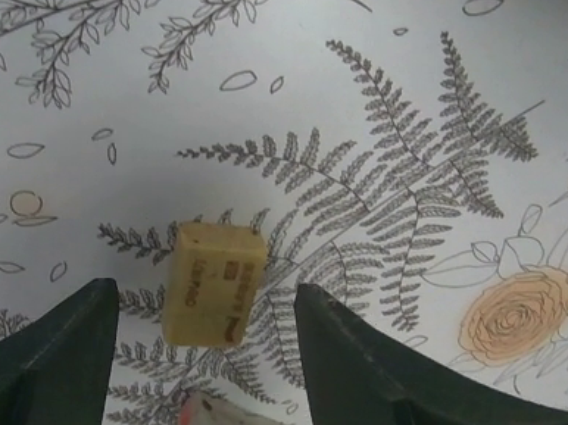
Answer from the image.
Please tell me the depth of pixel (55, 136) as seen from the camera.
Close to 12.7 cm.
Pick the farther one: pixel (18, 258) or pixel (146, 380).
Pixel (146, 380) is more distant.
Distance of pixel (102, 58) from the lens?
Estimated at 12.2 cm.
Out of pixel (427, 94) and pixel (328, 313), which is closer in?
That's pixel (328, 313).
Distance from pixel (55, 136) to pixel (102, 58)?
The distance is about 2.1 cm.
